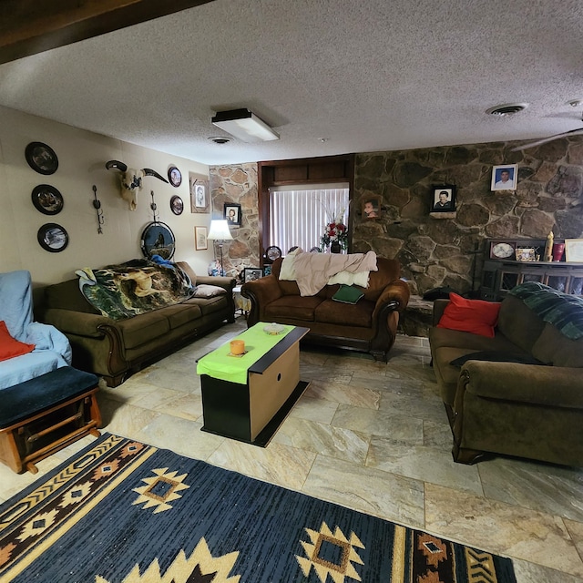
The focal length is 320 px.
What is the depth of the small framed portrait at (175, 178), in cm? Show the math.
Edge pixels: (172, 165), (177, 187)
Real span ~ 34.0 cm
Apparent span = sqrt((177 - 172)**2 + (187 - 165)**2) = 23 px
Depth = focal length * real span / apparent span = 320 * 34.0 / 23 = 473.0 cm
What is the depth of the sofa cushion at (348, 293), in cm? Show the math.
Edge pixels: (335, 292), (363, 297)
Real span ~ 33.7 cm
Apparent span = sqrt((363 - 335)**2 + (297 - 292)**2) = 28 px
Depth = focal length * real span / apparent span = 320 * 33.7 / 28 = 385.1 cm
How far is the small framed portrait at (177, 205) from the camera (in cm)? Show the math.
Edge pixels: (176, 195), (176, 215)
Real span ~ 30.8 cm
Apparent span = 215 - 195 = 20 px
Depth = focal length * real span / apparent span = 320 * 30.8 / 20 = 492.8 cm
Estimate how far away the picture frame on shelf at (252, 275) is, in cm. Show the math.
Edge pixels: (242, 275), (262, 275)
Real span ~ 32.3 cm
Apparent span = 262 - 242 = 20 px
Depth = focal length * real span / apparent span = 320 * 32.3 / 20 = 516.8 cm
